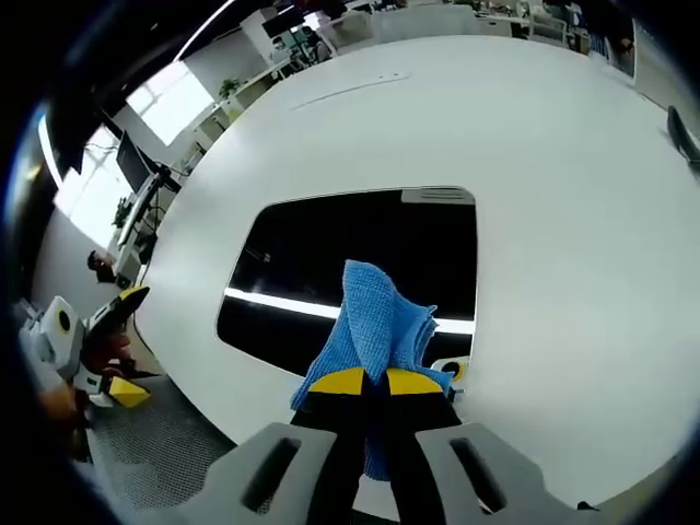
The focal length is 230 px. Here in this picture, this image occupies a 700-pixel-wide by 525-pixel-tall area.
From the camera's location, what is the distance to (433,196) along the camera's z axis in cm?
17.2

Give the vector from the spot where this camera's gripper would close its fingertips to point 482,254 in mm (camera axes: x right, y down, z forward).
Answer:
(70, -64, 14)

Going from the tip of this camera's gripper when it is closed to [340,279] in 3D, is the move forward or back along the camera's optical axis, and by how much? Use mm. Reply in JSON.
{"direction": "forward", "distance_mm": 41}

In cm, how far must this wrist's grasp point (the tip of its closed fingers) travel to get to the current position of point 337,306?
5.2

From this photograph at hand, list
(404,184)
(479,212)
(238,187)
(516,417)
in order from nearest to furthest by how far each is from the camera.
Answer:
(516,417)
(479,212)
(404,184)
(238,187)

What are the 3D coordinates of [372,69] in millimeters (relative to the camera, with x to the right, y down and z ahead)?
(22, -503, 426)

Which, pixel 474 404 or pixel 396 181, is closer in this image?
pixel 474 404

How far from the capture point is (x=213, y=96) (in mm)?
2819

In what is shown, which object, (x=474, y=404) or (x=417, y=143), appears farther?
(x=417, y=143)

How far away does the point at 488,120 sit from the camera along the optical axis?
20.2 cm

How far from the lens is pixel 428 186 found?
0.18 meters

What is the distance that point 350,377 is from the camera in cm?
9.3

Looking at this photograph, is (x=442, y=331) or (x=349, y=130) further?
(x=349, y=130)

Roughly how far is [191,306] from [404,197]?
11.46 inches

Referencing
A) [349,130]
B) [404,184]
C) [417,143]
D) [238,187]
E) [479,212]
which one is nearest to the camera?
[479,212]

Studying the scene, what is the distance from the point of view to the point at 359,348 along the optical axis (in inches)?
4.24

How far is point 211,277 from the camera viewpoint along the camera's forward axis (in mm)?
247

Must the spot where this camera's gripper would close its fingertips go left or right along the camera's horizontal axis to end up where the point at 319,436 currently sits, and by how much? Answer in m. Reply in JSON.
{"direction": "left", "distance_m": 0.024}

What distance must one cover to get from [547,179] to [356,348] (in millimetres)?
208

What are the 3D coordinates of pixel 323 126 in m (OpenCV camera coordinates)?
(-0.065, -0.228, 0.319)

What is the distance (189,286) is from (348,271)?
0.924ft

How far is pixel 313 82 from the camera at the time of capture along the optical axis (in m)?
0.54

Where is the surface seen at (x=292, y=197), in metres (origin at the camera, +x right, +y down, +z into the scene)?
(-0.082, -0.080, 0.248)

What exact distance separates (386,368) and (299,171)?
0.854 feet

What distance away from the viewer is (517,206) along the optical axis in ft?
0.48

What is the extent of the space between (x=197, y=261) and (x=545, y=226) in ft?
1.37

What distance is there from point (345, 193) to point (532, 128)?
0.23 meters
